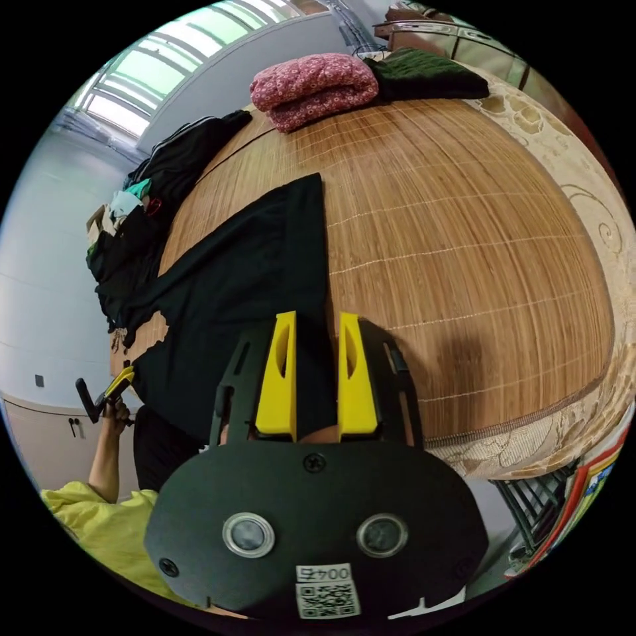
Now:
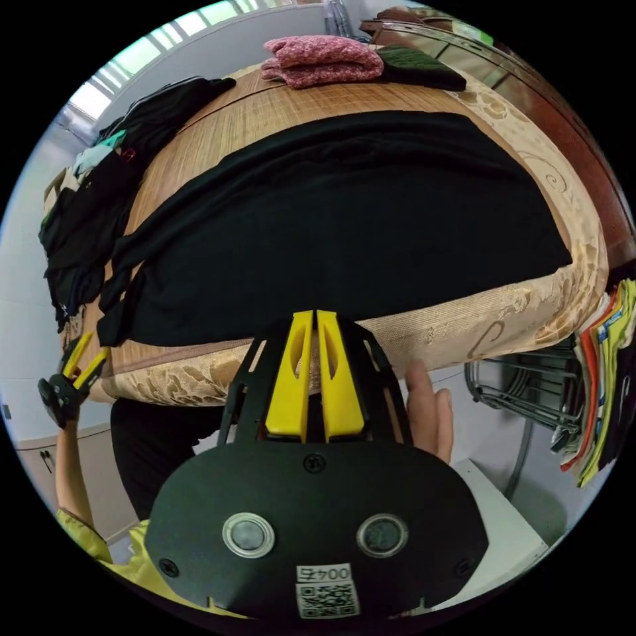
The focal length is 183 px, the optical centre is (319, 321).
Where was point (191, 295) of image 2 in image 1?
[183, 373]
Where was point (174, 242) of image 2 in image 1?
[177, 322]
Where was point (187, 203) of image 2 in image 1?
[185, 288]
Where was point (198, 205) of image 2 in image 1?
[189, 295]
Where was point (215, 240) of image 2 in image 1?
[195, 337]
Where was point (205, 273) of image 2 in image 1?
[189, 362]
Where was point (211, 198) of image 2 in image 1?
[195, 292]
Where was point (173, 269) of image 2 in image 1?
[176, 346]
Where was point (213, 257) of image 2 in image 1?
[193, 352]
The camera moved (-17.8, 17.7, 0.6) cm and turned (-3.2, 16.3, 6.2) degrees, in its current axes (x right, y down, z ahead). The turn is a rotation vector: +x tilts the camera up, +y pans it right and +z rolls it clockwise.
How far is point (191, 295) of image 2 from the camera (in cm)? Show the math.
In image 1: (183, 373)
Lens distortion: too large to triangulate
Depth by eye: about 24.1 cm
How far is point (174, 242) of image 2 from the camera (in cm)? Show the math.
In image 1: (177, 322)
Lens distortion: too large to triangulate
Depth by eye: about 26.1 cm
